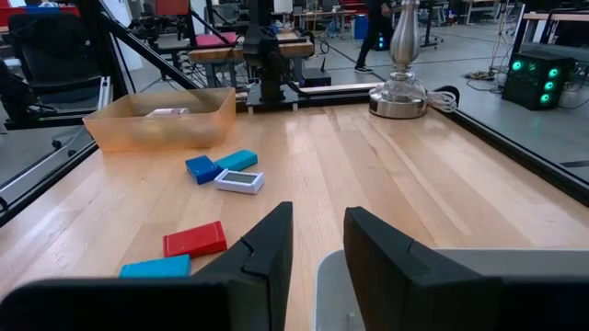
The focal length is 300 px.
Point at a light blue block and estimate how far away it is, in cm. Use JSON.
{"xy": [170, 267], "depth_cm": 27.5}
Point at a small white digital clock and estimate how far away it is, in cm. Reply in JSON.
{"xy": [232, 180], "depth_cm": 42.1}
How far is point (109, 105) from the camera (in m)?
0.606
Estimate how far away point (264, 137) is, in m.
0.584
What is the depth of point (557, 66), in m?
2.766
